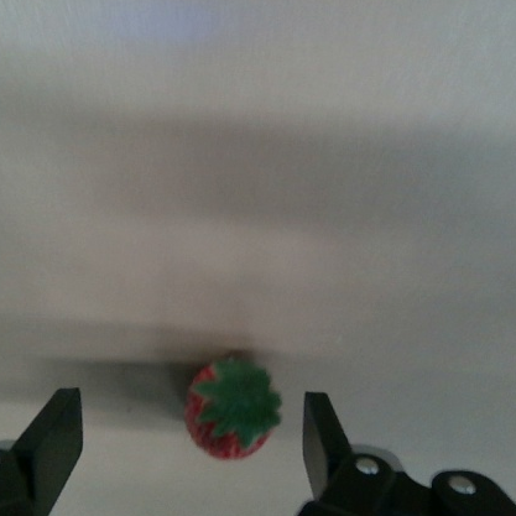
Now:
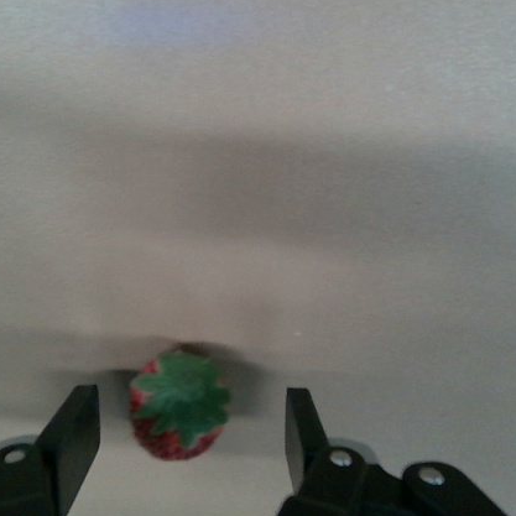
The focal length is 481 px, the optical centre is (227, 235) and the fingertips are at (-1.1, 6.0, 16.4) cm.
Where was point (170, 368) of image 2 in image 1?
[228, 375]
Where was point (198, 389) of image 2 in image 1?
[256, 394]
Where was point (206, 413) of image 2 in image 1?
[264, 417]
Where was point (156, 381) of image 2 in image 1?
[216, 388]
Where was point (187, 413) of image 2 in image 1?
[247, 417]
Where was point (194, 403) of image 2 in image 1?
[253, 407]
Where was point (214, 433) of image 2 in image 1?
[267, 434]
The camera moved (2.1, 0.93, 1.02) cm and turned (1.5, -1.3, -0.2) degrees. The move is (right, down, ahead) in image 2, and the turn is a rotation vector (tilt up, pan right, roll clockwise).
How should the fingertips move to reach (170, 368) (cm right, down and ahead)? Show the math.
Match in image 1: (228, 375)
Lens distortion: small
Corrected for the turn = (228, 375) rotated by (-1.5, 1.3, 0.2) degrees = (238, 389)
Disparity in x = 238 - 170 = 68 px
Pixels from centre = 238 - 227 = 11 px
Depth = (focal length * move right - pixels from centre * move ahead) / disparity = (481 * 2.1 - 11 * 1.02) / 68 = (1010.1 - 11.22) / 68 = 998.88 / 68 = 14.7 cm
Right of the camera = (x - centre x) * depth / focal length = (170 - 227) * 14.7 / 481 = -1.7 cm
Down from the camera = (y - centre y) * depth / focal length = (368 - 235) * 14.7 / 481 = 4.1 cm
Offset = (right, down, depth) - fingertips = (-1.7, 4.1, 14.7) - (-1.1, 6.0, 16.4) = (-0.6, -1.9, -1.7) cm
Between the fingers? no
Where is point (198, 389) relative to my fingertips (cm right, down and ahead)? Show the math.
Match in image 1: (256, 394)
Lens distortion: small
Corrected for the turn = (256, 394) rotated by (-1.5, 1.3, 0.2) degrees = (267, 408)
Disparity in x = 267 - 198 = 69 px
Pixels from centre = 267 - 227 = 40 px
Depth = (focal length * move right - pixels from centre * move ahead) / disparity = (481 * 2.1 - 40 * 1.02) / 69 = (1010.1 - 40.8) / 69 = 969.3 / 69 = 14.0 cm
Right of the camera = (x - centre x) * depth / focal length = (198 - 227) * 14.0 / 481 = -0.8 cm
Down from the camera = (y - centre y) * depth / focal length = (389 - 235) * 14.0 / 481 = 4.5 cm
Offset = (right, down, depth) - fingertips = (-0.8, 4.5, 14.0) - (-1.1, 6.0, 16.4) = (0.3, -1.5, -2.4) cm
Between the fingers? maybe
